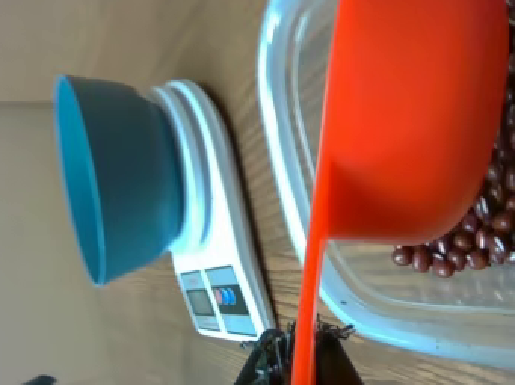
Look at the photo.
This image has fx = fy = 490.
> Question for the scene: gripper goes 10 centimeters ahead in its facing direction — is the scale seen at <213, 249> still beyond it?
yes
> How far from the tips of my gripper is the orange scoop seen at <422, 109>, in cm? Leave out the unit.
5.2
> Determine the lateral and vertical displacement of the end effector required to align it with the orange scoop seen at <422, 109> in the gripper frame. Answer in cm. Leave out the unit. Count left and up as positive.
(-2.1, 4.4)
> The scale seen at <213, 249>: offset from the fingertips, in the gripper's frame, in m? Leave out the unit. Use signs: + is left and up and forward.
(0.077, -0.136, 0.248)
